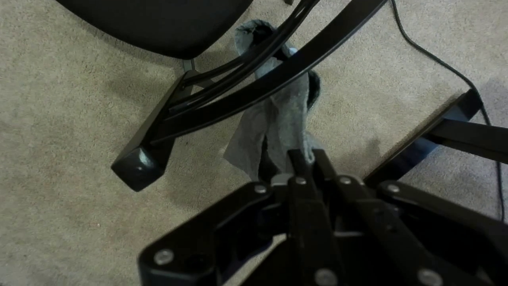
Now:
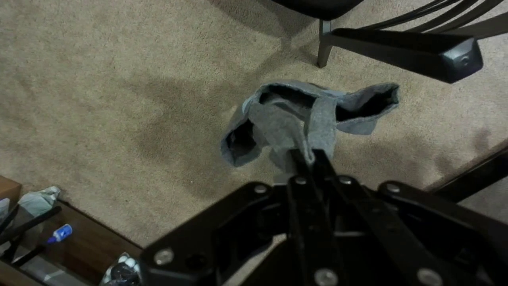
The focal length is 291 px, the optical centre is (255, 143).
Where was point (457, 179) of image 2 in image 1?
hidden
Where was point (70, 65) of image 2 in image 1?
out of view
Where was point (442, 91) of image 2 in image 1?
[333, 108]
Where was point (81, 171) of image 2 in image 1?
out of view
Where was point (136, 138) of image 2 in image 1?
[28, 185]
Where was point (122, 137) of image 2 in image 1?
[10, 186]
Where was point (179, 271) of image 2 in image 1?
on the gripper
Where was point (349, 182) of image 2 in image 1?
on the gripper
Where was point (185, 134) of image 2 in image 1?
[85, 175]
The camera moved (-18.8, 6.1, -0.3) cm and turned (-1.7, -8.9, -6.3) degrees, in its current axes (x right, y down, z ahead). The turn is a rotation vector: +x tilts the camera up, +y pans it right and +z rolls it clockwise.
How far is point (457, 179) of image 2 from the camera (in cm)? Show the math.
Same point in image 1: hidden, so can't triangulate
Depth ≈ 101.7 cm
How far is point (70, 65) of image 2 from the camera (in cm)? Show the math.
Same point in image 1: out of view, so can't triangulate
Depth ≈ 119.1 cm
